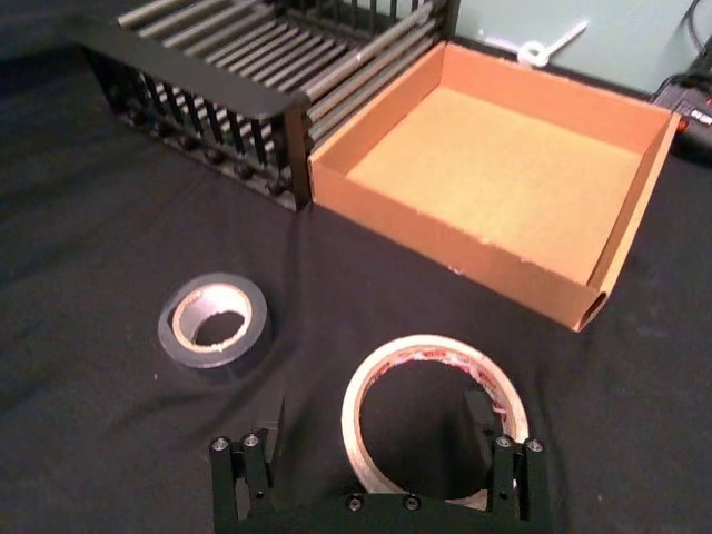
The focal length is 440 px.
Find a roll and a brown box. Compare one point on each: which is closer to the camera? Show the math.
Roll: pixel (216, 294), depth ≈ 25.3 cm
Brown box: pixel (510, 171), depth ≈ 33.9 cm
Comparison: 25.3 < 33.9
Closer to the camera: roll
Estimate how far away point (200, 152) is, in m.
0.350
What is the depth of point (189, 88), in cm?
25.8
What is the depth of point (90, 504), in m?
0.203
